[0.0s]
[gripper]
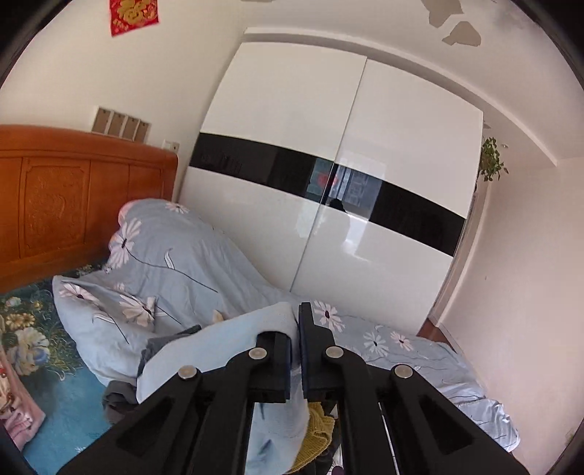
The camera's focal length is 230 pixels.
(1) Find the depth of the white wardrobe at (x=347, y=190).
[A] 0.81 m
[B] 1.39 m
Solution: [B]
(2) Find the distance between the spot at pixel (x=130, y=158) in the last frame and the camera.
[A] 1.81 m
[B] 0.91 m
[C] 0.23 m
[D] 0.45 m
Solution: [B]
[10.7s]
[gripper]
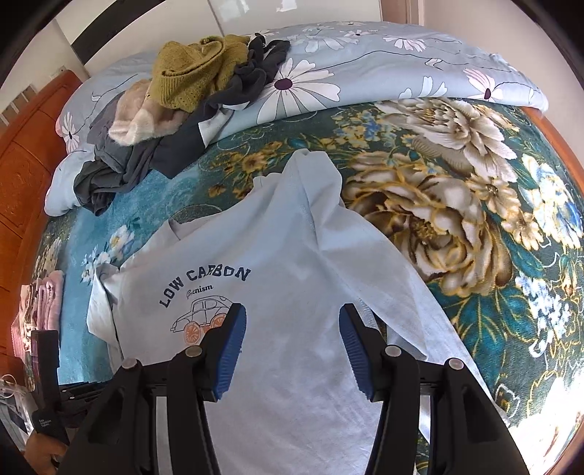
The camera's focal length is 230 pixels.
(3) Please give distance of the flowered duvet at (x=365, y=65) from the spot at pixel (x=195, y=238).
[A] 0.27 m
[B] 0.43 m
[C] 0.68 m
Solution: [B]
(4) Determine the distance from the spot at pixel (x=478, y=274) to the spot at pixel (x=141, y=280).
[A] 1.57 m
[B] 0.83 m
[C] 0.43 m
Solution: [C]
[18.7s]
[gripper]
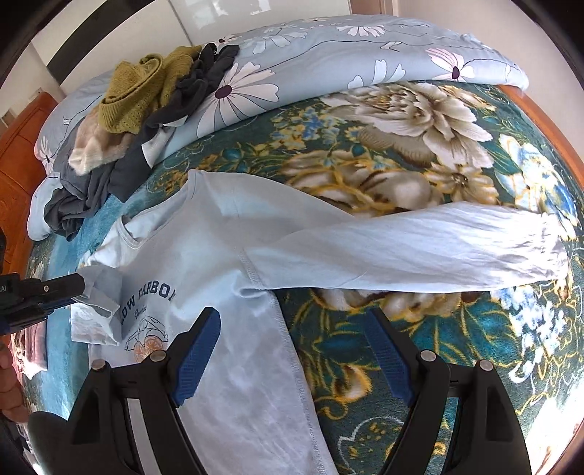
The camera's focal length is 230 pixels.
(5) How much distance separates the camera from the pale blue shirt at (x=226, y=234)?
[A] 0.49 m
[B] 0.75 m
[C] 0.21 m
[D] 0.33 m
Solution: [C]
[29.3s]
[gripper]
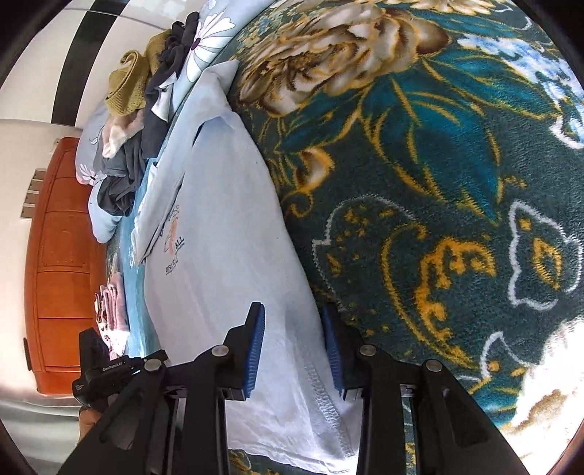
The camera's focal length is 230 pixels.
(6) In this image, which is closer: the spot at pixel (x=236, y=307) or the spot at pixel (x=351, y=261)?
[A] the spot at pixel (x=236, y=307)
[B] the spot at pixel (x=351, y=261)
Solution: [B]
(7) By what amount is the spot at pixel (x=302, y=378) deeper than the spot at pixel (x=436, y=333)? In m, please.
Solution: 0.03 m.
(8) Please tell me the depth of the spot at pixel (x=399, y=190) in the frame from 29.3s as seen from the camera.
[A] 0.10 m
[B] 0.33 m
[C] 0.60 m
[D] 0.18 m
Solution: [A]
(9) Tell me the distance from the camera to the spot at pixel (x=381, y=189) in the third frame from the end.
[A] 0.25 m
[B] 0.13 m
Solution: [A]
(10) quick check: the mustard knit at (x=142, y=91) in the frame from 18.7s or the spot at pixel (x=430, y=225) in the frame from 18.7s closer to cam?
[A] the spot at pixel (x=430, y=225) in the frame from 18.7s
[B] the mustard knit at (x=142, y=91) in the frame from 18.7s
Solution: [A]
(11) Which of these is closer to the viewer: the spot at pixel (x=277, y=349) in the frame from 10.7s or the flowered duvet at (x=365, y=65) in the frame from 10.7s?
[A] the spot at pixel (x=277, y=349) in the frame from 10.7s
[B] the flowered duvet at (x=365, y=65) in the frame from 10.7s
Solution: [A]
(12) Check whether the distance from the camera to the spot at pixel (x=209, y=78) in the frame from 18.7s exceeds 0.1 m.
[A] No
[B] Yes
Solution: [B]
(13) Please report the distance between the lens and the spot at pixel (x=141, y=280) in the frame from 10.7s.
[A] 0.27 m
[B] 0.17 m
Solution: [A]
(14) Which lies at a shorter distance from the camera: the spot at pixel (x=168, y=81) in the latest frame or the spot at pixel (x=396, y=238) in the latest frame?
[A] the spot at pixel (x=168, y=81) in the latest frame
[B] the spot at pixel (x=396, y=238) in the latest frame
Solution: [B]
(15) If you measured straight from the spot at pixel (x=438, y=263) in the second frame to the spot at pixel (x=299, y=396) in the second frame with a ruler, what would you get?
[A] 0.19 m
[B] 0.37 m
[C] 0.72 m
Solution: [A]
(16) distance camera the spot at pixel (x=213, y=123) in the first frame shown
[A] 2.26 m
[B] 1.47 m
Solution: [B]
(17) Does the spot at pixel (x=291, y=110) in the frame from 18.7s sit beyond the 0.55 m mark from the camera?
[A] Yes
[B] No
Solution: [B]
